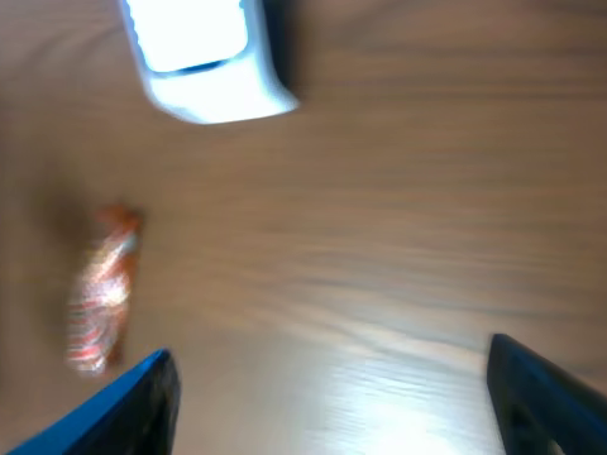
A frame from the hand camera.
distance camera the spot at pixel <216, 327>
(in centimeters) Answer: 38.1 centimeters
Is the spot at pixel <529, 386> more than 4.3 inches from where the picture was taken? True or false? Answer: false
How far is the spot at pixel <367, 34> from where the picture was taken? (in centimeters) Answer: 30.2 centimeters
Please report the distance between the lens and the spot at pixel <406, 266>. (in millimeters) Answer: 302 millimeters
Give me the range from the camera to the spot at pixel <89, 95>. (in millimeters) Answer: 428 millimeters
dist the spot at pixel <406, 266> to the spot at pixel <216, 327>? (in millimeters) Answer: 186 millimeters
